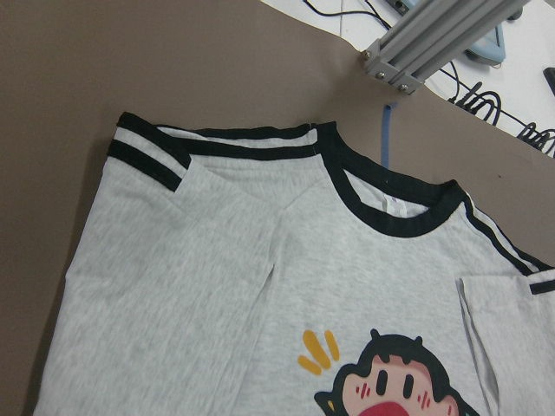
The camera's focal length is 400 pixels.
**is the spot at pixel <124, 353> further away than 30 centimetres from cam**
No.

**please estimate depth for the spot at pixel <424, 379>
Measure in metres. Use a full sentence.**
The distance from the camera to the spot at pixel <424, 379> is 0.343 metres.

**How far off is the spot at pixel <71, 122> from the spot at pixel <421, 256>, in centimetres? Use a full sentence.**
The actual distance between the spot at pixel <421, 256> and the spot at pixel <71, 122> is close to 31.8 centimetres.

